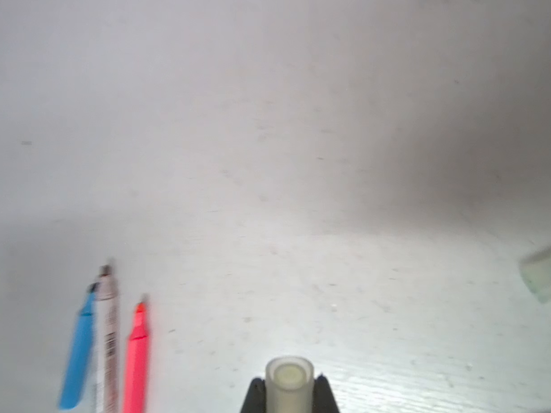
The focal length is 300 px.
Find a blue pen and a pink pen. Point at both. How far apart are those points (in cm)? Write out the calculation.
Blue pen: at (81, 340), depth ≈ 26.5 cm
Pink pen: at (138, 340), depth ≈ 23.9 cm
Gap in the image plane ≈ 6.4 cm
Depth gap = 26.5 − 23.9 = 2.6 cm
Straight-line distance = √(gap in the image plane² + depth gap²) = √(6.4² + 2.6²) = 6.9 cm
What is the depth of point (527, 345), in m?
0.148
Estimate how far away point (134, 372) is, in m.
0.240
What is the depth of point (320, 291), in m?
0.189
